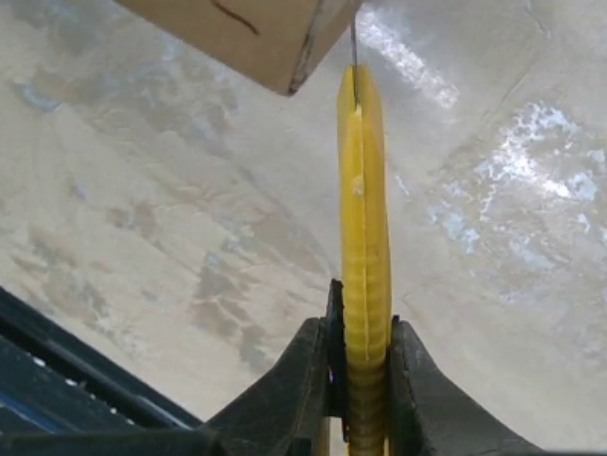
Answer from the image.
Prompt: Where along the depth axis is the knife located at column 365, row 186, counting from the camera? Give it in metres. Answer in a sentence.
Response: The distance from the camera to the knife located at column 365, row 186 is 0.112 metres.

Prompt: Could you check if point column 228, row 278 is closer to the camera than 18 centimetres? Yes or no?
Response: No.

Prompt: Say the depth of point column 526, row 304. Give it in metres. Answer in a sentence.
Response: The z-distance from the camera to point column 526, row 304 is 0.269 metres.

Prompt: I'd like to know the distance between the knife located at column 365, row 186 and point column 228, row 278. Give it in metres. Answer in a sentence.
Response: From the knife located at column 365, row 186 to point column 228, row 278 it is 0.216 metres.

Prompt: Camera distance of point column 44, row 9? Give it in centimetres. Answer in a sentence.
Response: Point column 44, row 9 is at a depth of 27.1 centimetres.

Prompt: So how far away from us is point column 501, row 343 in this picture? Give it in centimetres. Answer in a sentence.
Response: Relative to the camera, point column 501, row 343 sits at a depth of 28.5 centimetres.

